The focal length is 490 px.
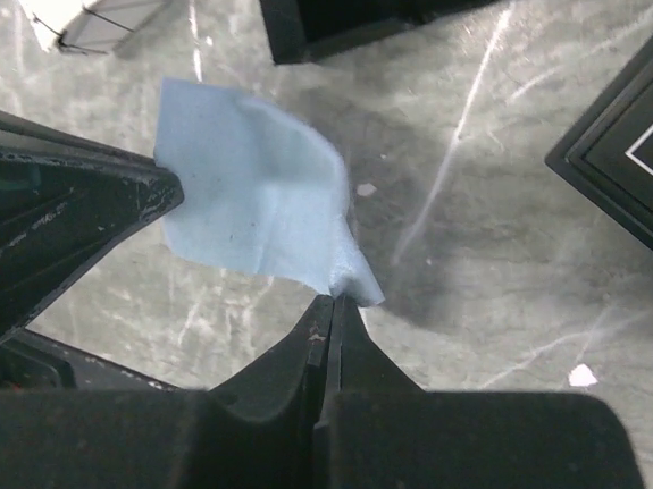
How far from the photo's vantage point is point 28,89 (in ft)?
0.977

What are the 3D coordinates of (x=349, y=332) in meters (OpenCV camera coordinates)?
(0.005, 0.020, 0.110)

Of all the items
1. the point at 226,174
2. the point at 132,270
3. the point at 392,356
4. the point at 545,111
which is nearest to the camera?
the point at 545,111

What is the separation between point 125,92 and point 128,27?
1.38 inches

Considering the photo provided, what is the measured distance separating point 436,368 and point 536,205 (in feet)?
0.263

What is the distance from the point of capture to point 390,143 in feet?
0.614

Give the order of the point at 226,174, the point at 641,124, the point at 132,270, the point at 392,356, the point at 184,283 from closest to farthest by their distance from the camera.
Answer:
the point at 641,124, the point at 226,174, the point at 392,356, the point at 184,283, the point at 132,270

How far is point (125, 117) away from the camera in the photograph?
26.1cm

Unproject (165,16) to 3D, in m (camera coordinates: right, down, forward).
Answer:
(-0.073, -0.104, 0.227)

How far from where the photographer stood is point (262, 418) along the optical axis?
42 mm

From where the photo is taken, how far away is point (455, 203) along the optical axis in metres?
0.180

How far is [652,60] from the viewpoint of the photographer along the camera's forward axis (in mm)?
120

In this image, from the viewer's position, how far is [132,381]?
331mm

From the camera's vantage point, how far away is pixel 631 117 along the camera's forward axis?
12.6 centimetres

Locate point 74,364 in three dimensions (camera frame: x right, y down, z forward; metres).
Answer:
(-0.181, 0.086, 0.362)

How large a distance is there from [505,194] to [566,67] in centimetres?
4.4

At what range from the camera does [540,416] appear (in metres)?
0.031

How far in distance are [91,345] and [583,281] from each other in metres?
0.313

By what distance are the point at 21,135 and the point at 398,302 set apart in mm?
142

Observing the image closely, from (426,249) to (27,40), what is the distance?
0.256m

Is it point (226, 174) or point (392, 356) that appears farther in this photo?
point (392, 356)

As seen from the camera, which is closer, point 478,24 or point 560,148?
point 560,148

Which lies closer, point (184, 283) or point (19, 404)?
point (19, 404)
